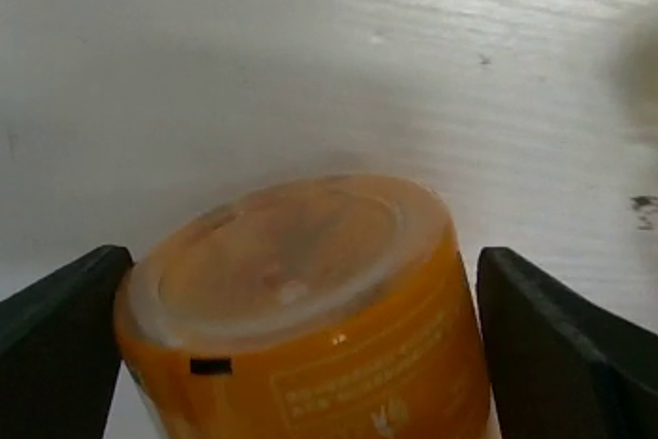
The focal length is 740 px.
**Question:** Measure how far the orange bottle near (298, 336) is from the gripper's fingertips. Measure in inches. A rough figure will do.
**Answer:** 2 inches

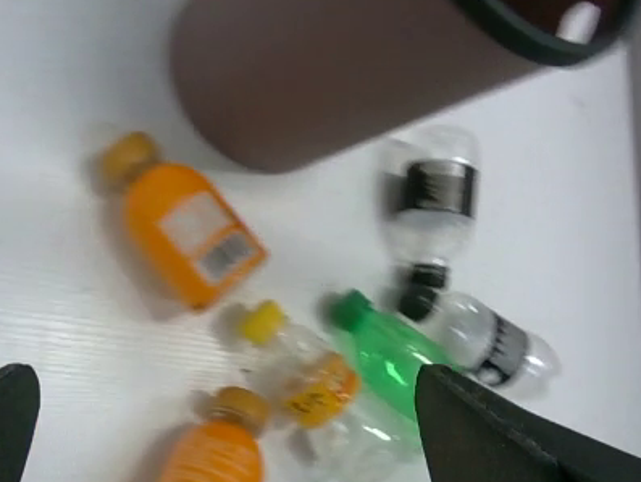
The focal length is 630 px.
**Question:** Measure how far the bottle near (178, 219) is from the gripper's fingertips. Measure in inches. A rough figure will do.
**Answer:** 9 inches

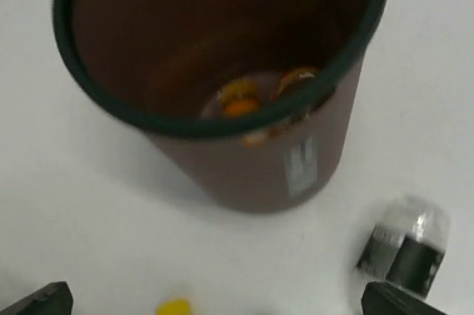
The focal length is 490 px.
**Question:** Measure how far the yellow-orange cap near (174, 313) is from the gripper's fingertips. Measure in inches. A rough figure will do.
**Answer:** 12 inches

